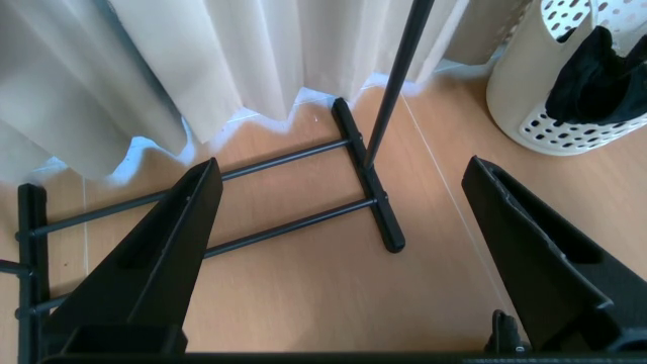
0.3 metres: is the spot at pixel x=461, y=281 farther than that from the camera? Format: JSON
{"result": true}
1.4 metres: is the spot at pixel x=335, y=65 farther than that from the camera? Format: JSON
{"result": false}
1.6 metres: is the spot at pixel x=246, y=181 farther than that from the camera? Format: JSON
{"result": false}
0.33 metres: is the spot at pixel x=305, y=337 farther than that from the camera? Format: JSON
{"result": true}
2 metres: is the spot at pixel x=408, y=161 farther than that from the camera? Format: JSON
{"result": false}
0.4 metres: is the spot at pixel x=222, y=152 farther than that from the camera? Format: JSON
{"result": true}
